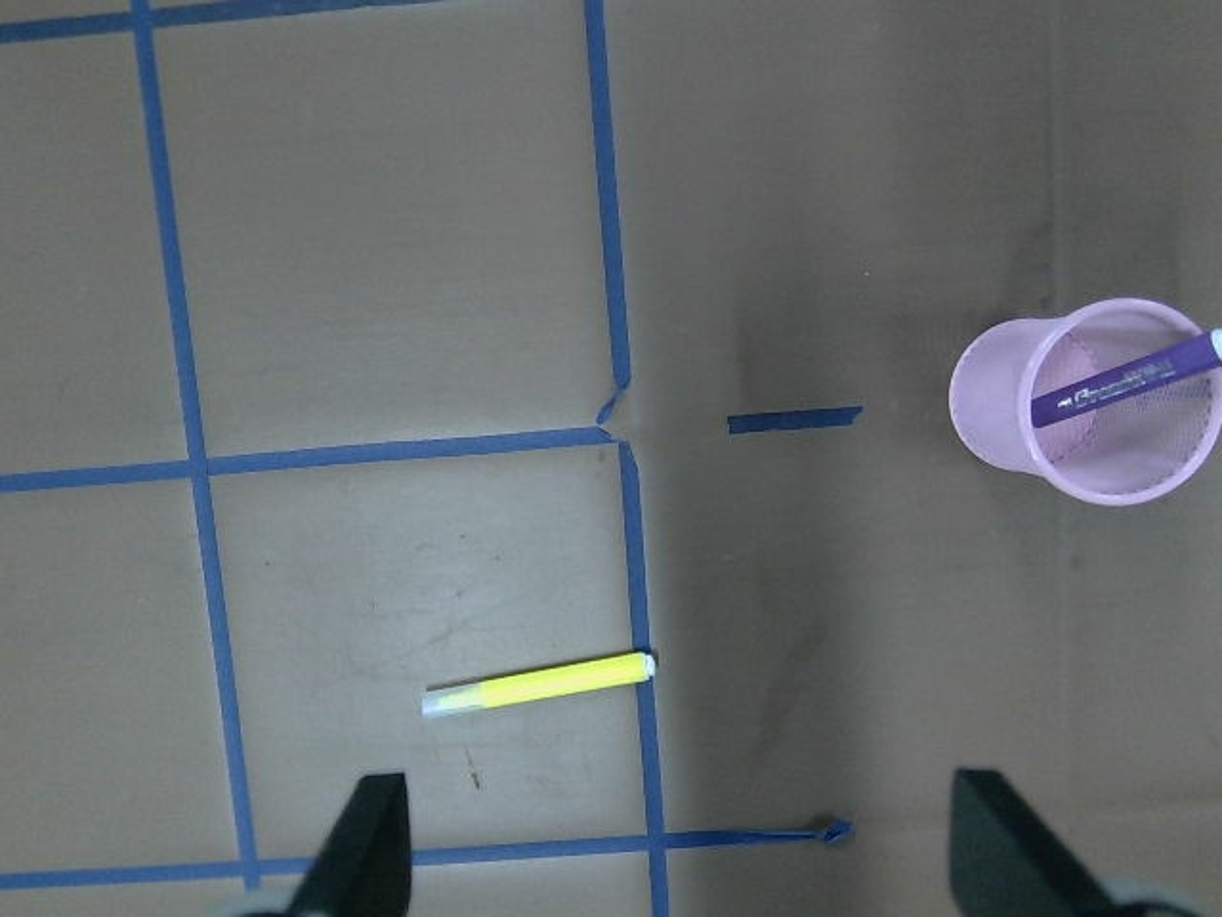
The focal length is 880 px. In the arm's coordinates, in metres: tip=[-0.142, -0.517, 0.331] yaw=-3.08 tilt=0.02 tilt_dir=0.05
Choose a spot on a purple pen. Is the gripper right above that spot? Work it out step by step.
Purple pen: pixel (1135, 383)
Going straight down, the gripper lands at: (649, 502)
Error right in the picture ~ 0.217 m
Error up in the picture ~ 0.065 m
Picture right, in the arm's axes = (cos(yaw), sin(yaw)) = (cos(-3.08), sin(-3.08)) = (-0.998, -0.062)
Picture up, in the arm's axes = (-sin(yaw), cos(yaw)) = (0.062, -0.998)
Move = error right * picture right + error up * picture up = 0.217 * (-0.998, -0.062) + 0.065 * (0.062, -0.998) = (-0.213, -0.078) m
Target = tip + move = (-0.142, -0.517) + (-0.213, -0.078) = (-0.355, -0.595) m
Distance to move = sqrt((-0.213)**2 + (-0.078)**2) = 0.227 m
Lined up (within 0.02 m)? 0.227 >= 0.02, so no
